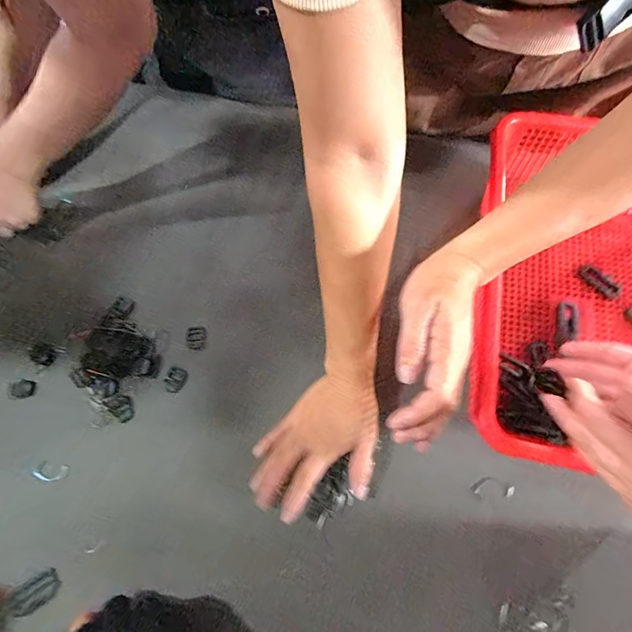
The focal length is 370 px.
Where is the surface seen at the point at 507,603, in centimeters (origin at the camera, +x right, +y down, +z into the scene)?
(18.2, 27.2, 35.4)

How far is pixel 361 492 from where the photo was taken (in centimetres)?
36.9

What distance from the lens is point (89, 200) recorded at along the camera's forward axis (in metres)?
0.51

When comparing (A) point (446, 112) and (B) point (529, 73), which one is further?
(A) point (446, 112)

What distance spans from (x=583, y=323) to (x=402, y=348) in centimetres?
28.6

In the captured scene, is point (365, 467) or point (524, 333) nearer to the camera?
point (365, 467)

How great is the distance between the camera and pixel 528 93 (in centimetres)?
42.4

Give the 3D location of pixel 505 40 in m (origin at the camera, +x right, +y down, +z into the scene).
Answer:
(0.180, -0.261, 0.353)

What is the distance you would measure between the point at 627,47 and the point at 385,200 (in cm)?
30.7

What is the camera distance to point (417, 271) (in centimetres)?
29.2

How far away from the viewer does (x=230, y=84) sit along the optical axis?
0.53m

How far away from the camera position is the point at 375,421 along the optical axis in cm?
38.0

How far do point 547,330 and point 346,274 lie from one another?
26.6cm

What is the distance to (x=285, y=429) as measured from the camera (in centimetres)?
39.5

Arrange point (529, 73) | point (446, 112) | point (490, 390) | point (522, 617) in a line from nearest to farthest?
point (490, 390), point (522, 617), point (529, 73), point (446, 112)

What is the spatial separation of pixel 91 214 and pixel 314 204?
0.37m

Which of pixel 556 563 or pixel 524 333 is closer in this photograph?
pixel 556 563

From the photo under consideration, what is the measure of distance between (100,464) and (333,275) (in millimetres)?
324

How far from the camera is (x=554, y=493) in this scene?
1.239 ft

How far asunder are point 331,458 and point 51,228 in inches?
18.42

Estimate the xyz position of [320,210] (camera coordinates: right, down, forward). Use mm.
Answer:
(3, -88, 310)

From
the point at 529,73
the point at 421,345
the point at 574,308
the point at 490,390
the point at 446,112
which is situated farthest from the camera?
the point at 446,112

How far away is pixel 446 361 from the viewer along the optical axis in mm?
265
